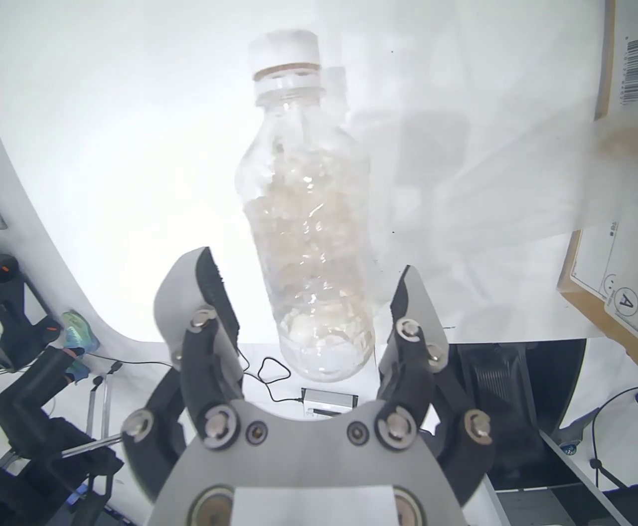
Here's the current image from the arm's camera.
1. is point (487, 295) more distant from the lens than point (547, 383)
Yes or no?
No
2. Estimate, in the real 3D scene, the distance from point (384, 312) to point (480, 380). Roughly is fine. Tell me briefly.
Roughly 24 inches.
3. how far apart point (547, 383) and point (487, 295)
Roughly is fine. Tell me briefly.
~25 inches
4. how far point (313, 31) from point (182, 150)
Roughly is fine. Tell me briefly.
4 inches
